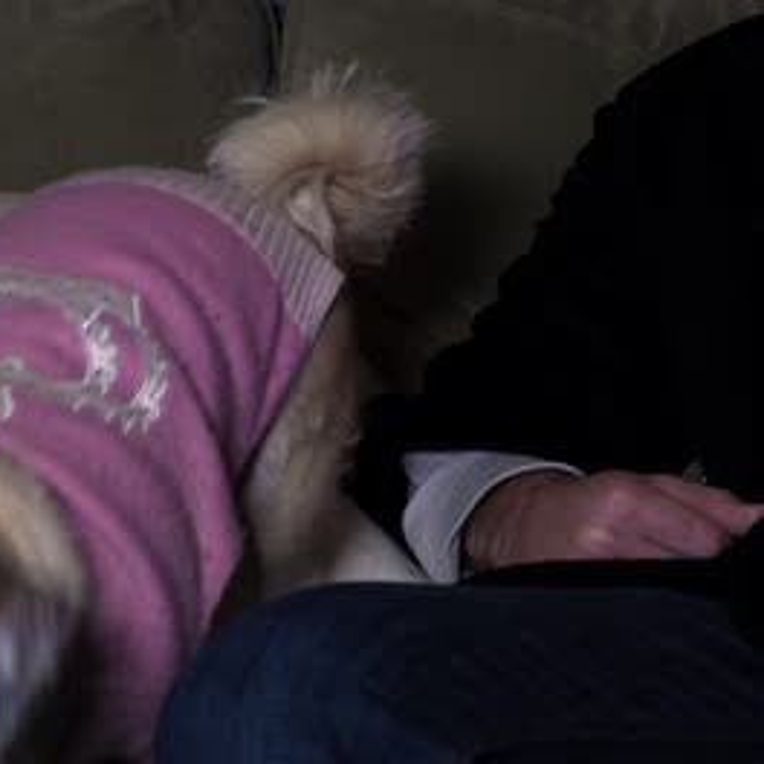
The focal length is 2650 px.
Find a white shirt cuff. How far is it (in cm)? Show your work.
Position in the image: (452, 502)
Edge pixels: (412, 551), (499, 455)
Apparent size = sqrt((499 - 412)^2 + (551 - 455)^2) = 130 px
True size ≈ 8.8 cm
Distance = focal length * true size / apparent size = 2650 * 8.8 / 130 = 179.4 cm
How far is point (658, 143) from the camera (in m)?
1.788
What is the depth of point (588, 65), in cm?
207.5
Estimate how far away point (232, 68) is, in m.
2.208
